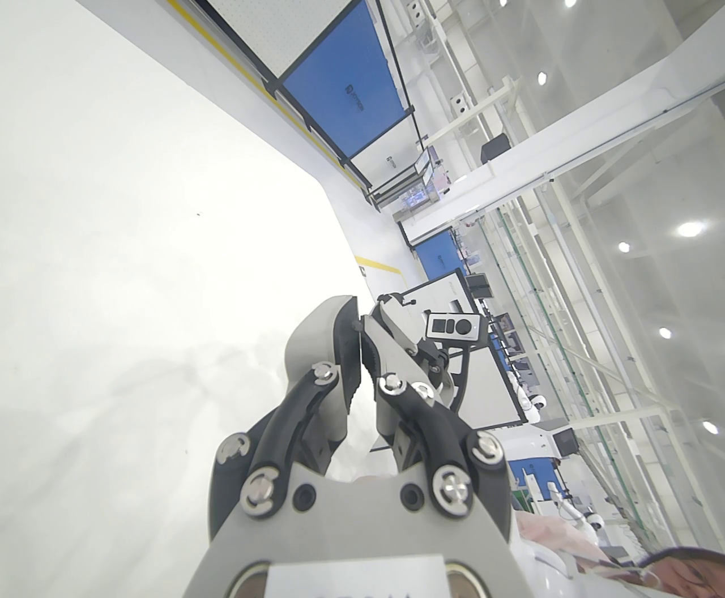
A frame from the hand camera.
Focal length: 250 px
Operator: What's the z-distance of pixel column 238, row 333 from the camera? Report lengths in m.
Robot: 0.27
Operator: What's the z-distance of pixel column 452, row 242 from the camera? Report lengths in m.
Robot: 3.27
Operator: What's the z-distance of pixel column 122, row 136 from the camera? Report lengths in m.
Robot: 0.23
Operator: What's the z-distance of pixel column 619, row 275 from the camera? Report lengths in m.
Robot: 3.20
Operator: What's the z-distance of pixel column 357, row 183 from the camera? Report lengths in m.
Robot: 2.55
